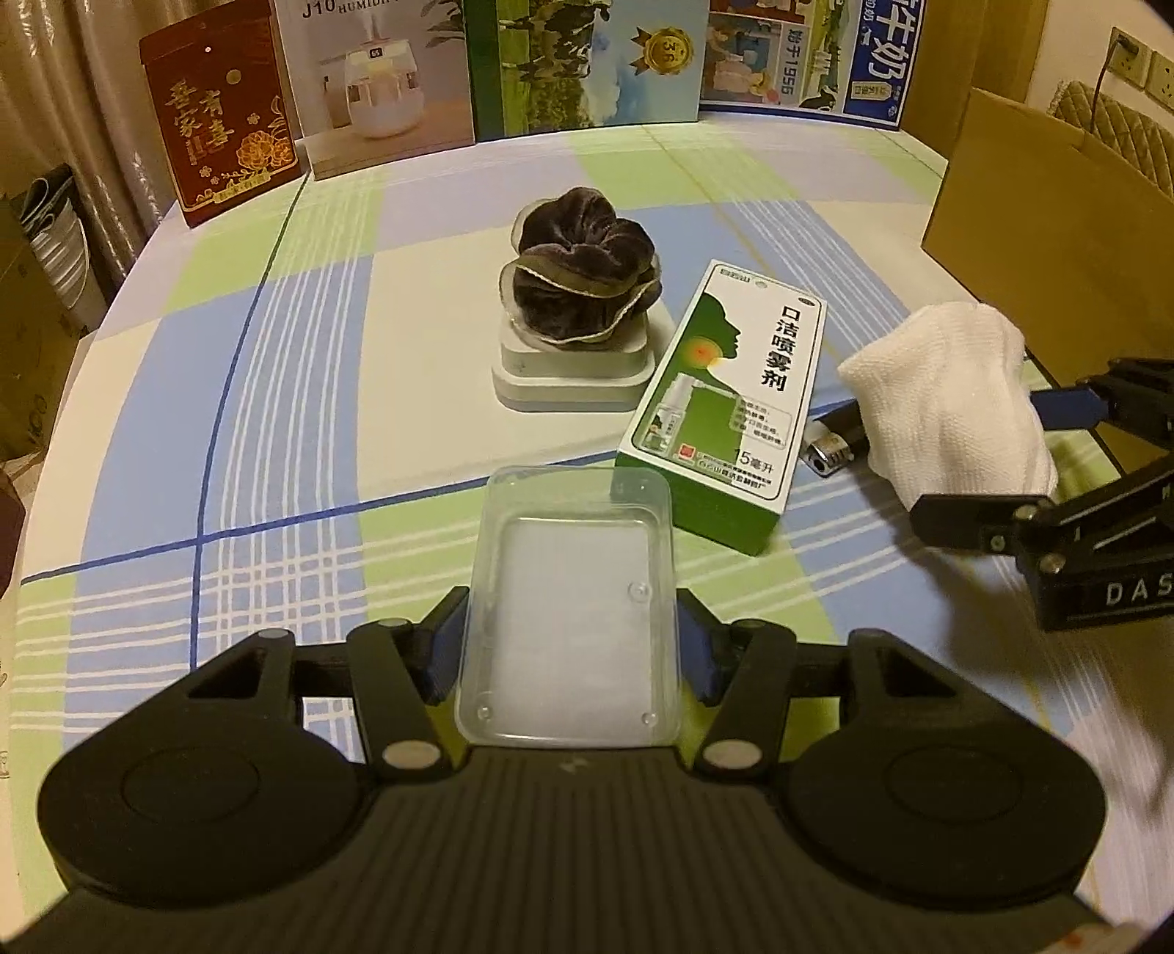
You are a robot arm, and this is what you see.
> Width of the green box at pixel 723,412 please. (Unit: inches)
2.2 in
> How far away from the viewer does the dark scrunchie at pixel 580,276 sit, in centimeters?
17.1 cm
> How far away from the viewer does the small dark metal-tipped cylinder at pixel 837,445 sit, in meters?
0.197 m
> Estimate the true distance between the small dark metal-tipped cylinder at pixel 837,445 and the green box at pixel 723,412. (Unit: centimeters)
6.0 cm
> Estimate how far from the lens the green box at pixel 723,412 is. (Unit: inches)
6.8 in
